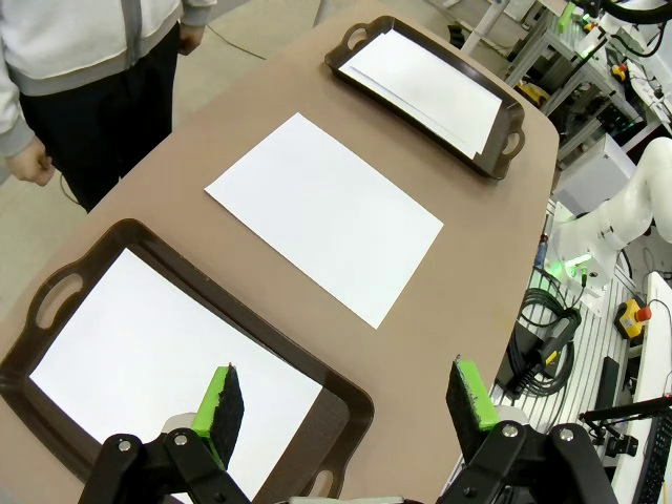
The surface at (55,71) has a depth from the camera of 16.5 in.
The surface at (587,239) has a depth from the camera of 29.3 in.
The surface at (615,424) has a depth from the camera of 25.8 in.
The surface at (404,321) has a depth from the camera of 19.7 in.
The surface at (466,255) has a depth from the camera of 22.5 in.
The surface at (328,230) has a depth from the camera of 20.4 in.
